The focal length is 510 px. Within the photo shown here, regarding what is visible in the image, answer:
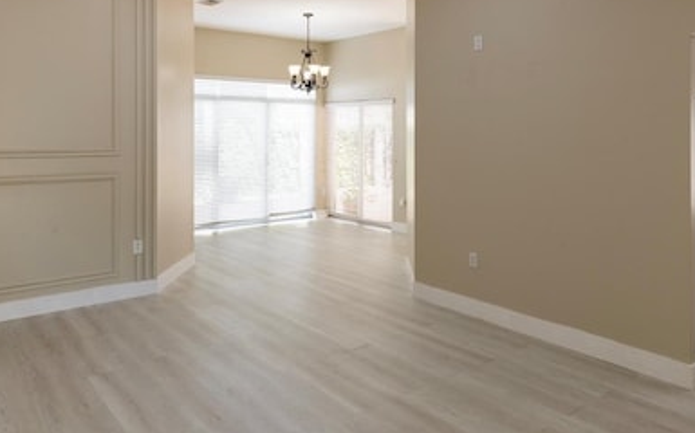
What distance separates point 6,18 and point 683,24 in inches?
179

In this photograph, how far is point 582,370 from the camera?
3501 mm

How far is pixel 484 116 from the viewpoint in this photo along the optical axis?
416 cm

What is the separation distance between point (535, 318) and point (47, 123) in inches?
158

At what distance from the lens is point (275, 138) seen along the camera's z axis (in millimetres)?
8090

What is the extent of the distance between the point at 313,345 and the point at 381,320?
0.75 meters

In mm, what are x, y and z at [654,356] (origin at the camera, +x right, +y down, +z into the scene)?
(1779, 803, 3487)

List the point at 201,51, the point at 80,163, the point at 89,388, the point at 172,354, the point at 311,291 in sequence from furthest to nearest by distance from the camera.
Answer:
the point at 201,51 → the point at 311,291 → the point at 80,163 → the point at 172,354 → the point at 89,388

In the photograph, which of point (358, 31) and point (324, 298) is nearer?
point (324, 298)

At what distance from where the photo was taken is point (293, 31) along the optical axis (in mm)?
7497

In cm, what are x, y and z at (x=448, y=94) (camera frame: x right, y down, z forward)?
(82, -103, 437)

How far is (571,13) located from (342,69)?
509cm

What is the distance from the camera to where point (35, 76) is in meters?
3.65

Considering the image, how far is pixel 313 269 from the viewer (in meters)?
5.54

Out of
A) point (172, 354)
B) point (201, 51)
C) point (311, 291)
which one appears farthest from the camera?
point (201, 51)

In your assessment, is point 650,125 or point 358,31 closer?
point 650,125

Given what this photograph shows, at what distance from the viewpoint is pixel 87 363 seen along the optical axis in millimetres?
3114

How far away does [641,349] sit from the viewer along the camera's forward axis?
3537 millimetres

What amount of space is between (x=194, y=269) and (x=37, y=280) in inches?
67.8

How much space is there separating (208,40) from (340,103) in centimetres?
246

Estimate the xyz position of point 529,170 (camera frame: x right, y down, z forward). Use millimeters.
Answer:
(1286, -353, 3952)

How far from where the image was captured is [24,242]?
12.4 ft
